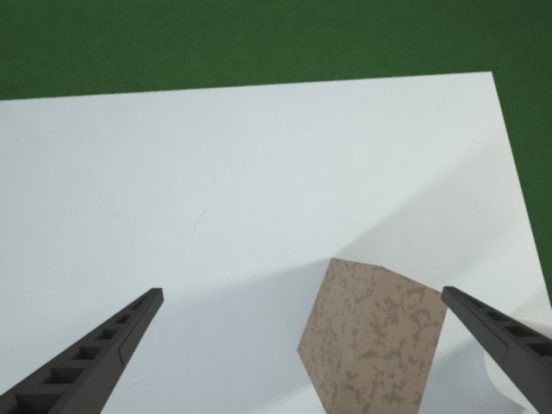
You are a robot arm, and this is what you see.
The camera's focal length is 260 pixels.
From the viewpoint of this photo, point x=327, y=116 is 24.5 centimeters away.
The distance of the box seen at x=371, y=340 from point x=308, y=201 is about 12.4 centimeters.
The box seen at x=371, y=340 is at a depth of 13.5 centimeters.
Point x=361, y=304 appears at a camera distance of 14.5 centimeters.
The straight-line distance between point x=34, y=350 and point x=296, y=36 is 147.7 centimeters.
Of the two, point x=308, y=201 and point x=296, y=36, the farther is point x=296, y=36.
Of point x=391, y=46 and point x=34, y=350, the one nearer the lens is point x=34, y=350.
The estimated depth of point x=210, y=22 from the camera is 124.7 centimeters.
